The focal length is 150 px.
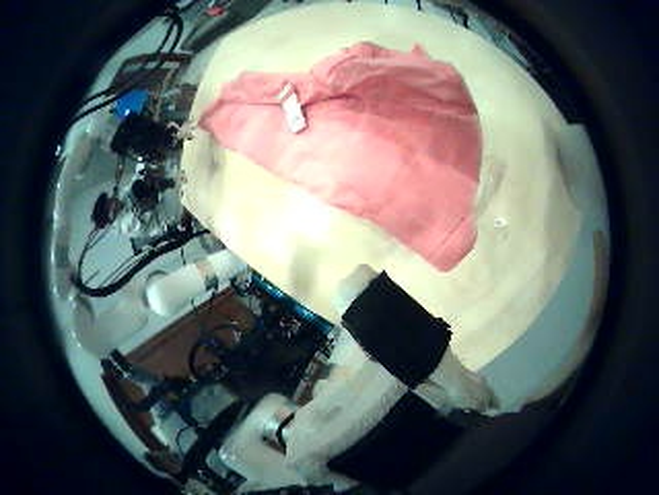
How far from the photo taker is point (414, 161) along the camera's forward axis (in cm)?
16.9

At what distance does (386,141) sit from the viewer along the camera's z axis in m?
0.179

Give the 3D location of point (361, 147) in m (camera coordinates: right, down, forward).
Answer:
(0.052, -0.136, 0.196)

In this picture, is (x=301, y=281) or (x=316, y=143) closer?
(x=316, y=143)

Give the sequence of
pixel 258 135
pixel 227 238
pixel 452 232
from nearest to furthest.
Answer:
pixel 452 232
pixel 258 135
pixel 227 238

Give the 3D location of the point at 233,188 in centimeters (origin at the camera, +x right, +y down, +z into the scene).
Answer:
(-23.3, -14.0, 35.0)

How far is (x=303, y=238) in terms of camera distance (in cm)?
30.7

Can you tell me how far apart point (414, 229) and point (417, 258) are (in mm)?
73

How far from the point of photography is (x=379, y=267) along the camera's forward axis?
25.9 centimetres

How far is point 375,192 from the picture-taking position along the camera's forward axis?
0.647ft

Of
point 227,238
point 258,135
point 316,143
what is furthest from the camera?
point 227,238

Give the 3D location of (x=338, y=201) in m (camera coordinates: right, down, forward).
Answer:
(0.020, -0.062, 0.222)

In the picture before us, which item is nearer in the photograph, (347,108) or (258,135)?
(347,108)

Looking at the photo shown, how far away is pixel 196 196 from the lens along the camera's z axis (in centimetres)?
45.2

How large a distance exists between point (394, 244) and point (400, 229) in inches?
2.09

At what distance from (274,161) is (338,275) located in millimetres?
252

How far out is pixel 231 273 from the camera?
433 millimetres

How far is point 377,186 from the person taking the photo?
19.7 centimetres

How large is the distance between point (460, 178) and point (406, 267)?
0.156 meters

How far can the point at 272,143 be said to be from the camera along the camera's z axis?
0.255 metres

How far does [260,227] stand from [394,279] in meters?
0.307

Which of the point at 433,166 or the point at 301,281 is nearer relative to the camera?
the point at 433,166

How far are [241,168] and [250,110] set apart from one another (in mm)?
135
